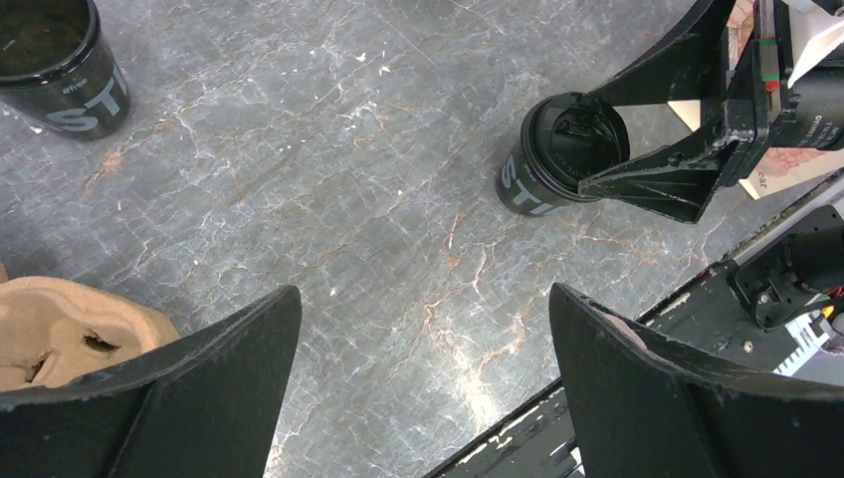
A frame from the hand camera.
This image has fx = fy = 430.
sideways offset of the black cup near (572, 144) from fingertips	right by 111 millimeters
the black cup near (572, 144) axial distance ahead of gripper	179 millimeters
